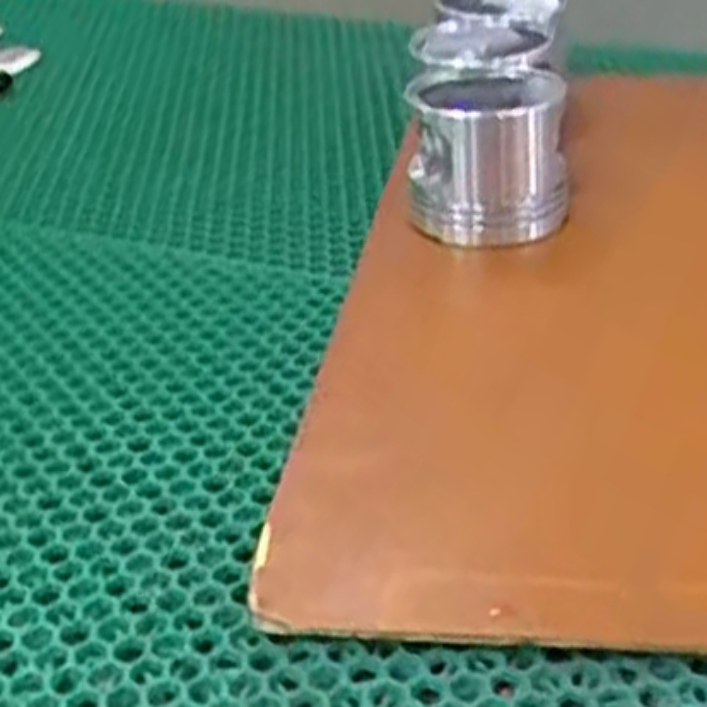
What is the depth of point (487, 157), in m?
0.61
